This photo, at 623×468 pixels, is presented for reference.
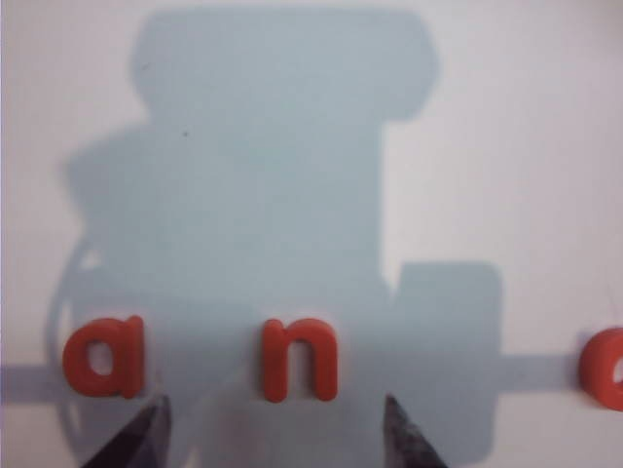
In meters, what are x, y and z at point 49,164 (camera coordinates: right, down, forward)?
(-0.076, -0.019, 0.127)

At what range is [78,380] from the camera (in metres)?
0.128

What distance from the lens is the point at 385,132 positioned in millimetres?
129

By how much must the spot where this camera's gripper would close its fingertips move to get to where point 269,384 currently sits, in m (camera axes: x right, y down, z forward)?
(-0.005, 0.008, 0.038)

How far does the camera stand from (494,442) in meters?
0.141

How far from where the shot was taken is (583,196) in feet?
0.439

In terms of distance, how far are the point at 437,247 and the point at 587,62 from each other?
0.069 m

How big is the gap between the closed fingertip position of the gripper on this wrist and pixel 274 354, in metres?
0.037

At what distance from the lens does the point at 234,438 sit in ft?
0.452

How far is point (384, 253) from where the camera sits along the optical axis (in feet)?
0.437

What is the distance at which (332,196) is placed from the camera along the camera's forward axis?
0.131 meters

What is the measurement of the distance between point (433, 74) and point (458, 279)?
61mm

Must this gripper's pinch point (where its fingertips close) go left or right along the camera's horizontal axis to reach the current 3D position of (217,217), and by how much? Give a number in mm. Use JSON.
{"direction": "left", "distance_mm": 20}

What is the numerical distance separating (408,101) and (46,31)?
0.103 meters

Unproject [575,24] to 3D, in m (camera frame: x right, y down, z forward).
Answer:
(0.075, -0.060, 0.128)

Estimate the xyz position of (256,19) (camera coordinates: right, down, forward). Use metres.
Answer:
(-0.017, -0.060, 0.125)

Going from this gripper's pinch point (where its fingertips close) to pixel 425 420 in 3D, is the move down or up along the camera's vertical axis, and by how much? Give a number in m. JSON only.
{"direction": "down", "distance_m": 0.022}

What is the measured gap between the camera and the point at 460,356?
138mm

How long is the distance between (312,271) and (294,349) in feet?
0.081

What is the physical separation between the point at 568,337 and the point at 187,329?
11.7 centimetres

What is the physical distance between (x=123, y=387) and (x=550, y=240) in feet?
0.441

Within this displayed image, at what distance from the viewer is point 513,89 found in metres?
0.129
